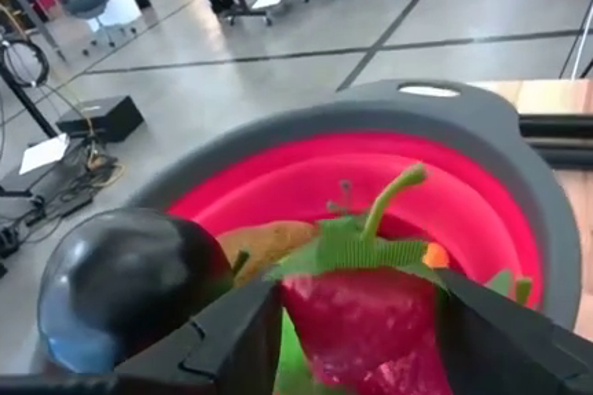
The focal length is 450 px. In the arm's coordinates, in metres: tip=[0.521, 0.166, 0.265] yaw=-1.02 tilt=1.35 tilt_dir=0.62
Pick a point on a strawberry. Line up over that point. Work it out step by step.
Strawberry: pixel (362, 326)
Going straight down, the gripper lands at: (357, 283)
Offset right in the image ≈ 0.001 m
Offset up in the image ≈ -0.017 m
Image right, in the arm's axes = (cos(yaw), sin(yaw)) = (cos(-1.02), sin(-1.02)) = (0.523, -0.852)
Image up, in the arm's axes = (-sin(yaw), cos(yaw)) = (0.852, 0.523)
Move = offset right × image right + offset up × image up = 0.001 × (0.523, -0.852) + (-0.017) × (0.852, 0.523) = (-0.014, -0.010) m
Goal = tip + move = (0.521, 0.166) + (-0.014, -0.010) = (0.507, 0.156) m
Distance to move = √((-0.014)² + (-0.010)²) = 0.017 m
Lined up before the move (within 0.02 m)? 0.017 < 0.02, so yes
